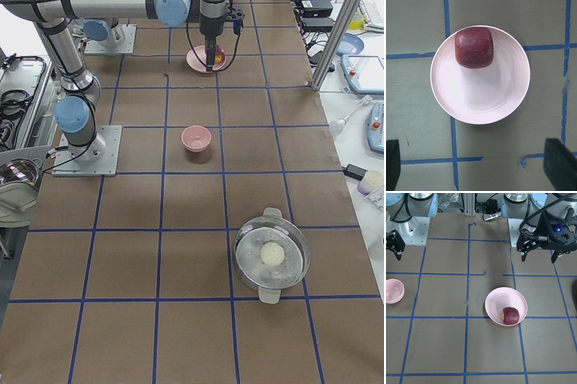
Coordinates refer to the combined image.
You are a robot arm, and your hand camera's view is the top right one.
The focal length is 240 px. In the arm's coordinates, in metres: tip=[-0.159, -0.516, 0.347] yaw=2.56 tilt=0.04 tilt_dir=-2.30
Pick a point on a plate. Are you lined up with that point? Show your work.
Plate: at (480, 104)
Spot straight below the gripper: (462, 77)
Error right in the picture ≈ 0.039 m
Error up in the picture ≈ -0.057 m
Picture right, in the arm's axes = (cos(yaw), sin(yaw)) = (cos(2.56), sin(2.56)) = (-0.836, 0.549)
Picture up, in the arm's axes = (-sin(yaw), cos(yaw)) = (-0.549, -0.836)
Move = error right · picture right + error up · picture up = 0.039 · (-0.836, 0.549) + (-0.057) · (-0.549, -0.836) = (-0.001, 0.069) m
New position = tip + move = (-0.159, -0.516) + (-0.001, 0.069) = (-0.160, -0.447) m
Length of the move = √((-0.001)² + 0.069²) = 0.069 m
Lined up (within 0.02 m)? 0.069 ≥ 0.02, so no
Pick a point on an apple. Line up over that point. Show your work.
Apple: at (474, 47)
Spot straight below the gripper: (462, 77)
Error right in the picture ≈ 0.019 m
Error up in the picture ≈ 0.062 m
Picture right, in the arm's axes = (cos(yaw), sin(yaw)) = (cos(2.56), sin(2.56)) = (-0.836, 0.549)
Picture up, in the arm's axes = (-sin(yaw), cos(yaw)) = (-0.549, -0.836)
Move = error right · picture right + error up · picture up = 0.019 · (-0.836, 0.549) + 0.062 · (-0.549, -0.836) = (-0.050, -0.041) m
New position = tip + move = (-0.159, -0.516) + (-0.050, -0.041) = (-0.209, -0.557) m
Length of the move = √((-0.050)² + (-0.041)²) = 0.065 m
Lined up before the move (within 0.02 m)? 0.065 ≥ 0.02, so no
